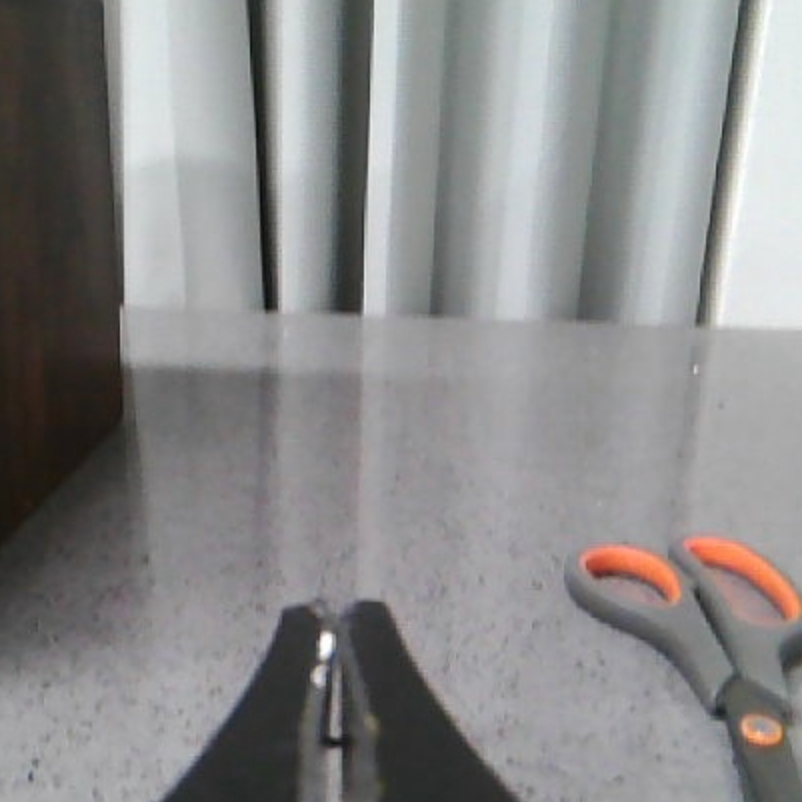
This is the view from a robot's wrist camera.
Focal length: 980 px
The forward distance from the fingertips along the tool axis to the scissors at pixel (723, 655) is 156mm.
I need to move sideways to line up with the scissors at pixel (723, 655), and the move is 119mm to the right.
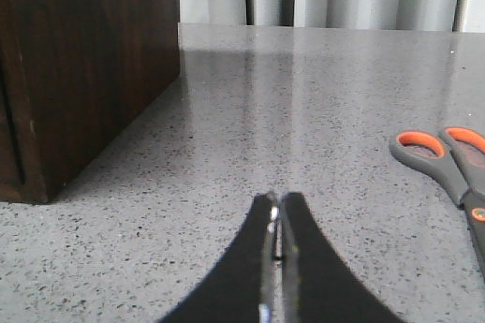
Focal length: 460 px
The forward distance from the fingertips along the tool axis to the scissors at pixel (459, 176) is 167mm.
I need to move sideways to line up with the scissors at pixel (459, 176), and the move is 120mm to the right.
